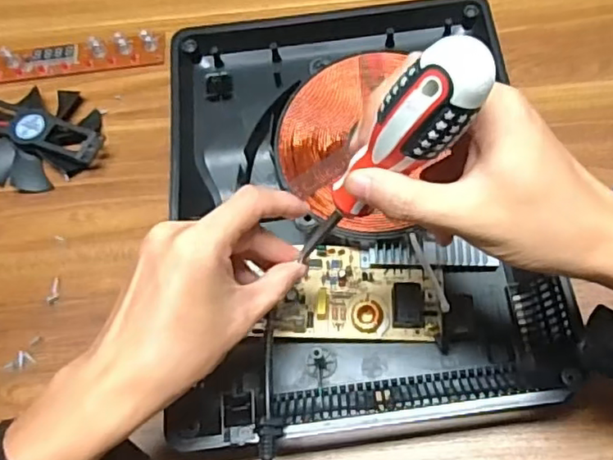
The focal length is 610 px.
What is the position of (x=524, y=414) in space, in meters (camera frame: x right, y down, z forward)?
(0.152, 0.129, 0.420)

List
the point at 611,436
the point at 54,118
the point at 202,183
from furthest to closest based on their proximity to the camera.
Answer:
1. the point at 54,118
2. the point at 202,183
3. the point at 611,436

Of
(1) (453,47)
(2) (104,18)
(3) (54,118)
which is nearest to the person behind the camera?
(1) (453,47)

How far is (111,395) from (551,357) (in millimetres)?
283

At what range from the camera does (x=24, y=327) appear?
1.632 ft

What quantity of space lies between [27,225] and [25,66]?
170 mm

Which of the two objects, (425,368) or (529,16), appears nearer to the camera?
(425,368)

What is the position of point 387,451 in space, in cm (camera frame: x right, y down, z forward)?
(5.6, 15.3, 42.3)

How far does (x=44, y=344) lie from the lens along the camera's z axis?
19.26 inches

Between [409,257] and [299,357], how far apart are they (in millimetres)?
106

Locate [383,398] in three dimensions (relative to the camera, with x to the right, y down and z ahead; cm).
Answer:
(5.4, 11.7, 42.3)

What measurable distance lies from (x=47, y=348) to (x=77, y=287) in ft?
0.171

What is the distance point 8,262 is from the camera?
528 millimetres

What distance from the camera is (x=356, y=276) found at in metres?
0.448

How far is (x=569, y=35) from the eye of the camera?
559 millimetres

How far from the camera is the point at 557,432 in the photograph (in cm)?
41.3

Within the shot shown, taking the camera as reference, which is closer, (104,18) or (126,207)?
(126,207)

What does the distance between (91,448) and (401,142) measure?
8.32 inches

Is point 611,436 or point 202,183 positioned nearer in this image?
point 611,436

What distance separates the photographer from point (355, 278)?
447mm

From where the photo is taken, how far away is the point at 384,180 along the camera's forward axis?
0.273 meters

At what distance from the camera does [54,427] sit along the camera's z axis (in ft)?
1.020

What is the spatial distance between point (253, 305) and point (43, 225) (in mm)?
273
